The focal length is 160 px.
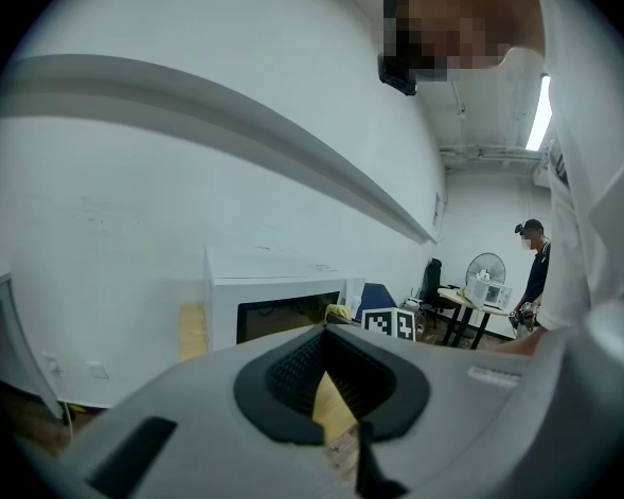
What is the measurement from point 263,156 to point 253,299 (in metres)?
0.610

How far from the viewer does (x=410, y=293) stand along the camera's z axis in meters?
2.487

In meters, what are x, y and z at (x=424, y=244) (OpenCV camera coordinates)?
(1.949, -0.091, 2.418)

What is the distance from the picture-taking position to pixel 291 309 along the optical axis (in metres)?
0.336

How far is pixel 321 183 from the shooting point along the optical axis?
2.763 feet

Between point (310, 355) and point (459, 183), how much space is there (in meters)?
4.132

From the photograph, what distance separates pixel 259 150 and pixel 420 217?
5.829 feet

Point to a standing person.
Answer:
[534, 271]

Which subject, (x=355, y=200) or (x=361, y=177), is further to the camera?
(x=355, y=200)

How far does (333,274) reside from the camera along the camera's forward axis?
0.434 meters

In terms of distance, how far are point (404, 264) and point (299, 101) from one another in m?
2.090

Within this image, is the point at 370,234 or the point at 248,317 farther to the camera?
the point at 370,234

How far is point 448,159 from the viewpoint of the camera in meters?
2.198

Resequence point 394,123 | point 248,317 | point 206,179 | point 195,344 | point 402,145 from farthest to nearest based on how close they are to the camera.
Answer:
point 402,145 > point 394,123 > point 206,179 > point 195,344 > point 248,317

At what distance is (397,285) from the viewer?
6.330 feet

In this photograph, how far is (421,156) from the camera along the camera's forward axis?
4.626 feet

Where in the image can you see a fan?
(486,269)

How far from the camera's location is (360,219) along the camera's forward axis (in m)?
1.129

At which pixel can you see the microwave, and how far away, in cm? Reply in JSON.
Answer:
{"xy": [280, 299], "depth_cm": 30.8}

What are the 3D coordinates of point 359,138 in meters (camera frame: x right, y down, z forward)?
(0.251, -0.601, 0.735)
